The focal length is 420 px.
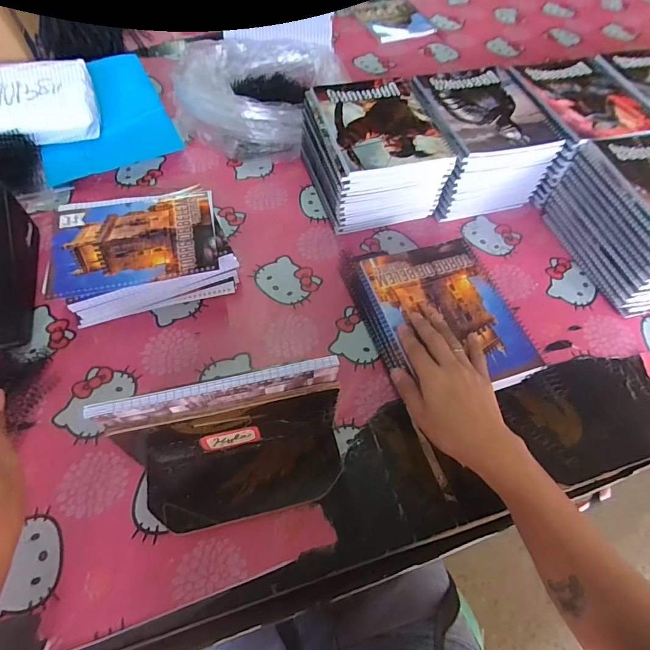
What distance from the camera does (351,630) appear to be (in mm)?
497

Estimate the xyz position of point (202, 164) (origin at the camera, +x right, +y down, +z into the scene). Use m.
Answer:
(-0.208, -0.272, 0.708)

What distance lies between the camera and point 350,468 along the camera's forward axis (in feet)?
1.471

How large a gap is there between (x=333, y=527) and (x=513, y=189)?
1.817ft

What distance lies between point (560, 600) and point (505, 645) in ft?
3.306

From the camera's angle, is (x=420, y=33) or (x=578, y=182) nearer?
(x=578, y=182)

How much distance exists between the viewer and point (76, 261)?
0.508 meters

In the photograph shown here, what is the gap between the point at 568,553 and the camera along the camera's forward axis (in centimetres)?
34.7

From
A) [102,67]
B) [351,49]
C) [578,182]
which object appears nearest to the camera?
[578,182]

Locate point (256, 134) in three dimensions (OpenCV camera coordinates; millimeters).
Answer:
(-111, -308, 674)

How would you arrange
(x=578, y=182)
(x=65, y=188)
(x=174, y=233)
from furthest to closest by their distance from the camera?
(x=65, y=188) → (x=578, y=182) → (x=174, y=233)

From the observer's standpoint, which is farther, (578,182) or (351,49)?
(351,49)

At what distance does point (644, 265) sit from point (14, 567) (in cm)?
75.9

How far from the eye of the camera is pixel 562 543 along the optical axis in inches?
13.75

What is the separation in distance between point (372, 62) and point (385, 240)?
1.754ft

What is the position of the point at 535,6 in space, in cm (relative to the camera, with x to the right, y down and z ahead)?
(56.2, -84.9, 110.9)

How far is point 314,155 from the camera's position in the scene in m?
0.643

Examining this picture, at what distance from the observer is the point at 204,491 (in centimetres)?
42.4

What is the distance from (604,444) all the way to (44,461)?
613 millimetres

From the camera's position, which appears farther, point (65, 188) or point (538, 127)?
point (65, 188)

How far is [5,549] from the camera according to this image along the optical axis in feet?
0.976

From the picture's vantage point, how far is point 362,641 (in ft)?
1.623

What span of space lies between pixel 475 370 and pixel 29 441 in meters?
0.481
